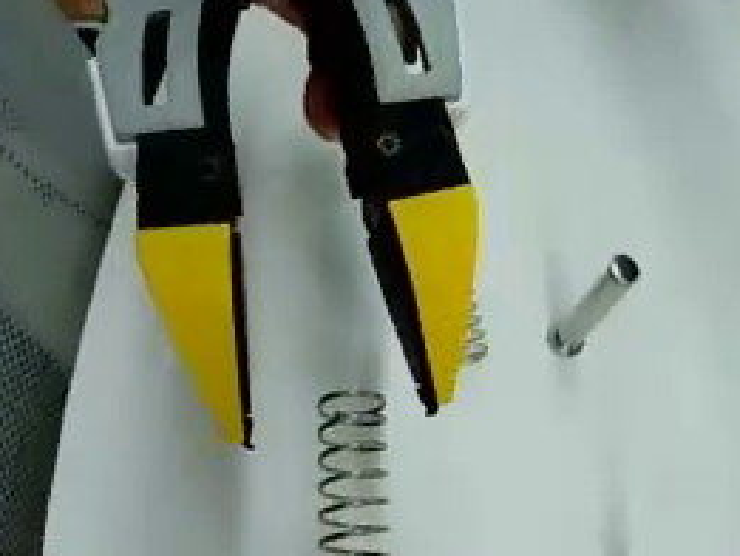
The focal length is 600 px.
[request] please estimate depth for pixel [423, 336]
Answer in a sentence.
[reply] The depth of pixel [423, 336] is 12.7 centimetres.
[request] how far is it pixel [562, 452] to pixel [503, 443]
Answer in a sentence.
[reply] The actual distance between pixel [562, 452] and pixel [503, 443] is close to 2.4 centimetres.
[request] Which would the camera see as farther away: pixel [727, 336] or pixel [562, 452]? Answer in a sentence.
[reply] Looking at pixel [727, 336] and pixel [562, 452], the one further back is pixel [727, 336].
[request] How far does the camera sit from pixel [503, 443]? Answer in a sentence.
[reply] Measured from the camera, pixel [503, 443] is 21.5 centimetres away.
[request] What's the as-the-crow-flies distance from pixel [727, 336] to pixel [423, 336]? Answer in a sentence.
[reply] The distance of pixel [727, 336] from pixel [423, 336] is about 20.5 centimetres.
